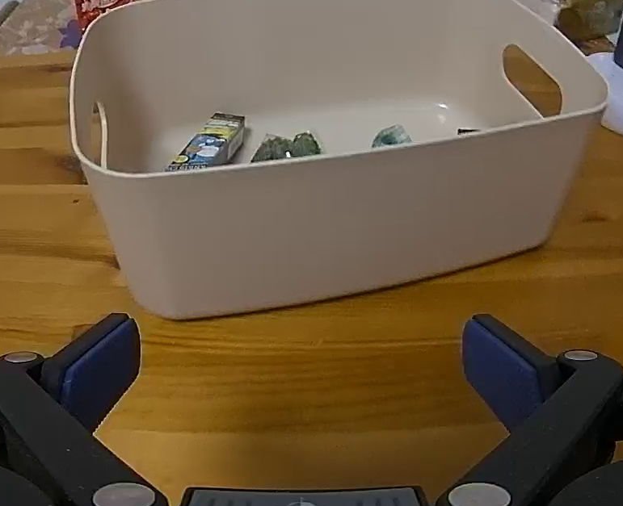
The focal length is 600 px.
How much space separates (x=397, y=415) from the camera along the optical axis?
0.996 feet

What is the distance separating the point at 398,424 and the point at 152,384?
13.1 cm

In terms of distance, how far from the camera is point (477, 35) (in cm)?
43.5

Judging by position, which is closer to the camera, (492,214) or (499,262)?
(492,214)

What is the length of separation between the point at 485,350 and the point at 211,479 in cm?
19.2

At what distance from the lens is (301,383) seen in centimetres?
31.7

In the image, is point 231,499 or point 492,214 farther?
point 492,214

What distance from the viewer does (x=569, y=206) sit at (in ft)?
1.364

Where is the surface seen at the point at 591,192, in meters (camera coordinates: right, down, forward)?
(0.215, -0.042, 0.428)

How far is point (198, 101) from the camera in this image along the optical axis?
0.442 metres

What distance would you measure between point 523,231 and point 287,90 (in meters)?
0.215

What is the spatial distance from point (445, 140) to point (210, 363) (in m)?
0.171

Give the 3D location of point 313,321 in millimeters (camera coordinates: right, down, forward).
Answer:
(1, 39, 345)

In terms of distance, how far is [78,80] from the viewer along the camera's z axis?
0.314 meters

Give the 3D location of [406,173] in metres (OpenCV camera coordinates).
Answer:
(0.044, -0.036, 0.275)

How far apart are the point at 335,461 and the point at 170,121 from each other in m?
0.284

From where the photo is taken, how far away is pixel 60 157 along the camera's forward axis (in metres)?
0.447

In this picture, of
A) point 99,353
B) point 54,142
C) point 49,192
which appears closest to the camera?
point 99,353

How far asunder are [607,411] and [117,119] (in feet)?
1.229

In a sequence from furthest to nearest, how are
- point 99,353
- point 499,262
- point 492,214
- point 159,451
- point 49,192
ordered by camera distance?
point 49,192 → point 499,262 → point 492,214 → point 159,451 → point 99,353

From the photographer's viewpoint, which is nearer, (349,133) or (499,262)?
(499,262)

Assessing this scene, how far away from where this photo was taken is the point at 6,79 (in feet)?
1.768

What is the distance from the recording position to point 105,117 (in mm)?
369
